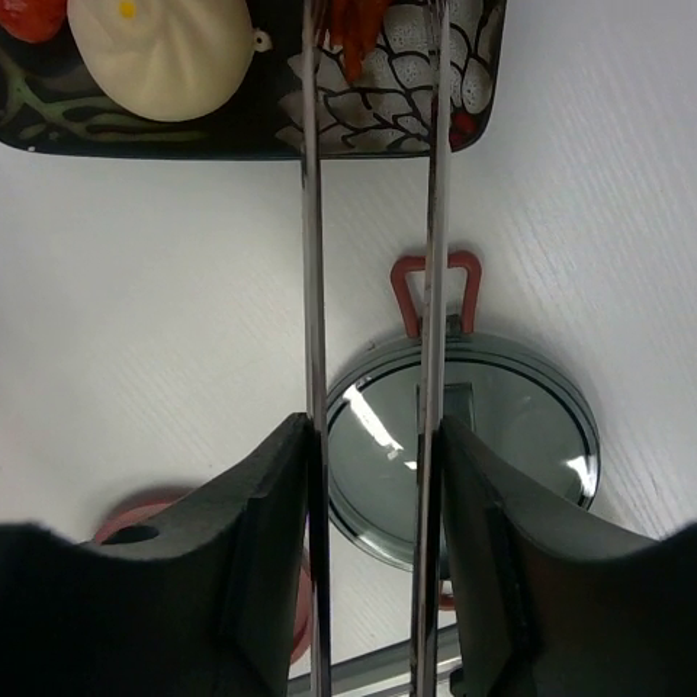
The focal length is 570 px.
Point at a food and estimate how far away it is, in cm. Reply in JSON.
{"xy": [169, 58], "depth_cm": 17.8}
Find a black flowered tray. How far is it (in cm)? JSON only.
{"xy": [41, 102], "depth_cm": 21.1}
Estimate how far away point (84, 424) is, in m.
0.305
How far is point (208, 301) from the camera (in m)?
0.264
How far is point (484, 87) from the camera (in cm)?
18.9
